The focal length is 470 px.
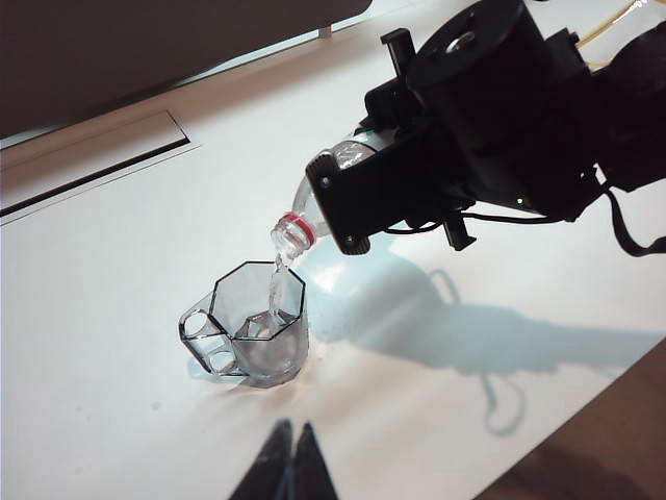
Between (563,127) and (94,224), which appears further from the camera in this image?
(94,224)

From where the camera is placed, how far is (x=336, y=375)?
45.8cm

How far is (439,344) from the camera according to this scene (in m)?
0.475

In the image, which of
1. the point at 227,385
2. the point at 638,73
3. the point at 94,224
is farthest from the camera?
the point at 94,224

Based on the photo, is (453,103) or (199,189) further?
(199,189)

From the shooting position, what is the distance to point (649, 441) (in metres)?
0.427

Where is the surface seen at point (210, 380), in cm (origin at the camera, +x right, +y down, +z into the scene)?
(-12.7, 12.5, 45.8)

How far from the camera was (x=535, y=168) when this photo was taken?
0.844ft

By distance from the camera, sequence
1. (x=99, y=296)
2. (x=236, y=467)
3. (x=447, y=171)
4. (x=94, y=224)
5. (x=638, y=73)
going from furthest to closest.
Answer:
(x=94, y=224) → (x=99, y=296) → (x=236, y=467) → (x=447, y=171) → (x=638, y=73)

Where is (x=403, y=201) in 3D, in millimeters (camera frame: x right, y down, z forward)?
(43, -34, 327)

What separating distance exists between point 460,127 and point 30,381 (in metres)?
0.464

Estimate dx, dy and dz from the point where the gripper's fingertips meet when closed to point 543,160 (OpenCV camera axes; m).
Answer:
(0.118, -0.087, 0.161)

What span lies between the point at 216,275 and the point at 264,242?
69 millimetres

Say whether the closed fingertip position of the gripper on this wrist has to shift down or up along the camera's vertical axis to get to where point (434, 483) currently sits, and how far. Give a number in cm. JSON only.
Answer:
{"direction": "down", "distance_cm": 15.6}

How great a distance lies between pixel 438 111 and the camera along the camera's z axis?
260mm

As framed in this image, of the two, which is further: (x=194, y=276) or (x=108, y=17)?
(x=108, y=17)

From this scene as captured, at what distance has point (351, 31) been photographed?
0.874 m

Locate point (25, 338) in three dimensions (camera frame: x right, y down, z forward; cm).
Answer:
(-32.9, 9.0, 49.3)

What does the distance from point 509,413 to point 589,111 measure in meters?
0.287

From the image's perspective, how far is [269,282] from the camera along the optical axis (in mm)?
434

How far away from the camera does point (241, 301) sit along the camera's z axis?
1.447 feet

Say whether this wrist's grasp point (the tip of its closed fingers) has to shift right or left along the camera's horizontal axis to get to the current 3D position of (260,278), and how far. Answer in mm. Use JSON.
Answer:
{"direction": "left", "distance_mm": 64}

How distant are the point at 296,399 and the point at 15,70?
1.830 ft

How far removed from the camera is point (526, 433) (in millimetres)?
419

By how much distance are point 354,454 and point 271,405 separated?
0.290 feet

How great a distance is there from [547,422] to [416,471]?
0.127m

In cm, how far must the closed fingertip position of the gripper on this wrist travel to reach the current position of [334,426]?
35.4
